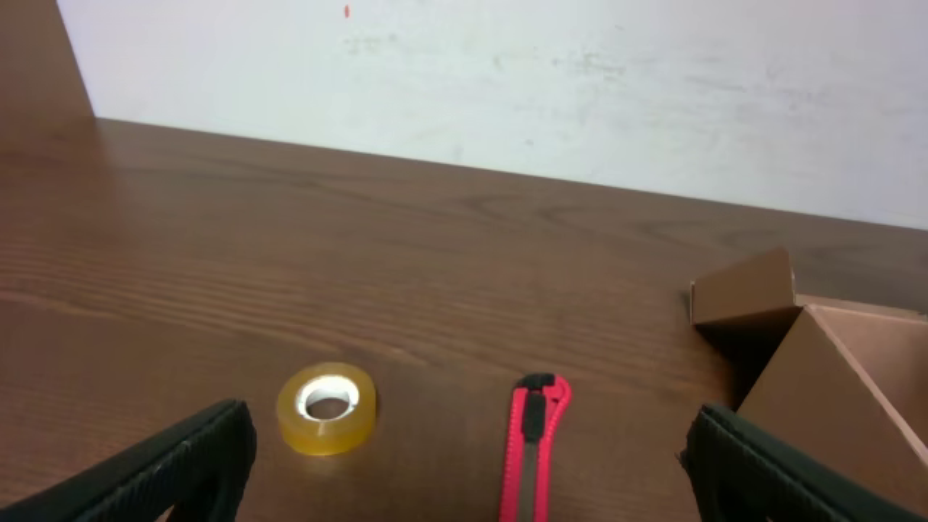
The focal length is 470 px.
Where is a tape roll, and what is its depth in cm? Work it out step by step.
Location: (329, 379)
Edge pixels: (277, 408), (374, 408)
Apparent span = 374 − 277 = 97 px
True span ≈ 5.5 cm
Distance from the camera = focal length × true span ÷ apparent span = 470 × 5.5 ÷ 97 = 26.6 cm
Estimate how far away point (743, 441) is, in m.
0.079
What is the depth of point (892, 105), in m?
0.504
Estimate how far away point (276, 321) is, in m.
0.350
